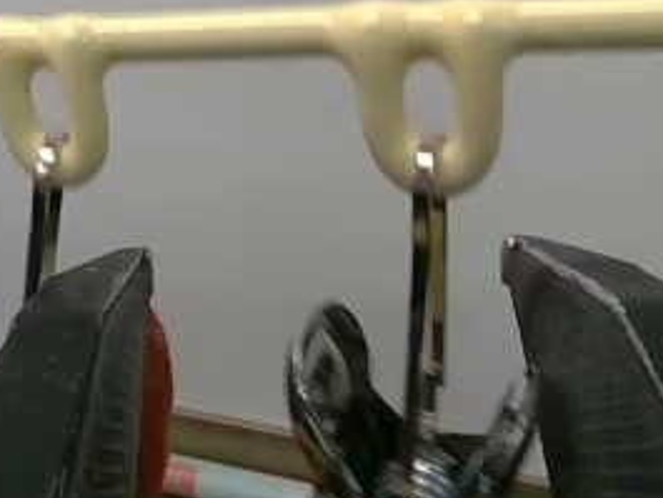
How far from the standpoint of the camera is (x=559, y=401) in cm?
9.5

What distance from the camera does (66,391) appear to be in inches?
2.82

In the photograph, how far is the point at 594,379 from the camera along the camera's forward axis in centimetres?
8.6

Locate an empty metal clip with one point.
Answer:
(399, 486)

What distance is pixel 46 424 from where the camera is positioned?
2.71 inches

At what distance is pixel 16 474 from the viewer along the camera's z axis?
0.213 ft

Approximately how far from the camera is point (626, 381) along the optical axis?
0.079m

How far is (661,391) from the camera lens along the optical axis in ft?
0.242

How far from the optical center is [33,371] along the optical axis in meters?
0.074
